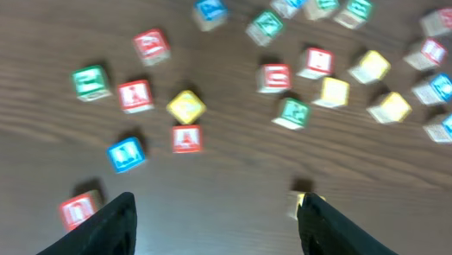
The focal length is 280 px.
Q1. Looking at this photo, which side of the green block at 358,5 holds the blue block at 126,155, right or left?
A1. left

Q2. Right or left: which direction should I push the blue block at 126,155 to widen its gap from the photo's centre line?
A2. left

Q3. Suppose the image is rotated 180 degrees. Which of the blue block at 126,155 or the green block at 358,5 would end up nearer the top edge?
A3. the blue block

